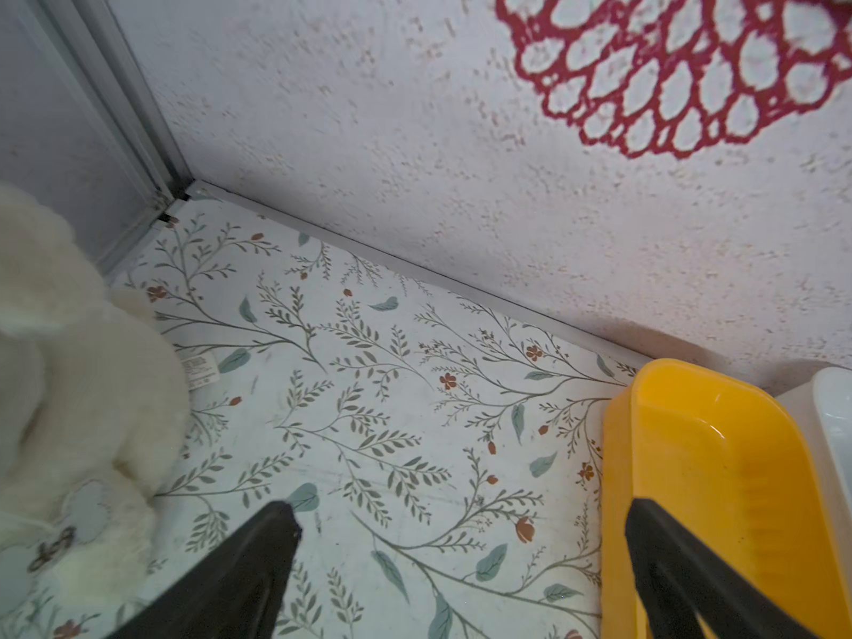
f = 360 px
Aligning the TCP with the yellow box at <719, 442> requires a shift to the right.
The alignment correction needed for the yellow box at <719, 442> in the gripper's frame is 238 millimeters right and 165 millimeters down.
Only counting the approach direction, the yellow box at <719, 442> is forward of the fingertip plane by 191 millimeters.
